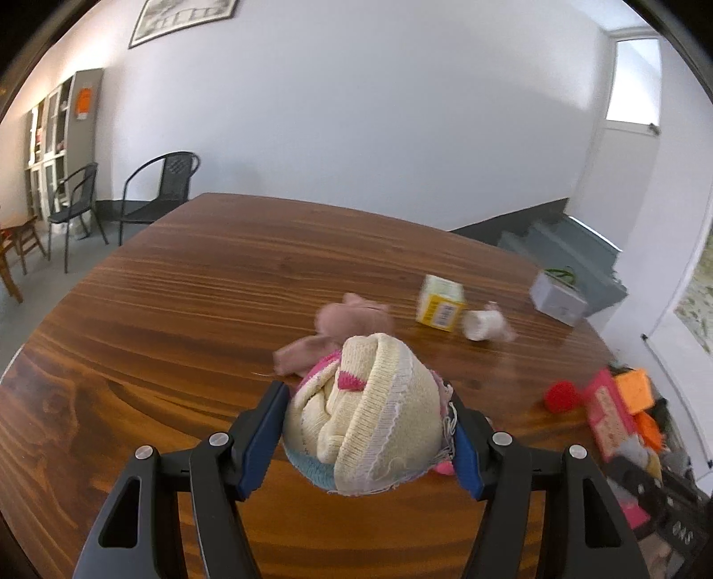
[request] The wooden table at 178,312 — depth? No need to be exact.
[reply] about 10 inches
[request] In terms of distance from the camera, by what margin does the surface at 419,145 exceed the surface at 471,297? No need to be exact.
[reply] about 42 inches
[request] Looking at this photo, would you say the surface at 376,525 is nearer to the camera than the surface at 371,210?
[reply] yes
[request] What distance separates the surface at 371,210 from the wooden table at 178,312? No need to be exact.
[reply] about 68 inches
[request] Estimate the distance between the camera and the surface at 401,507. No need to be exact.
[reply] about 6 inches
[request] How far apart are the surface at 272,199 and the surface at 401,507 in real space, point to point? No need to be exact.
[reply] about 26 inches
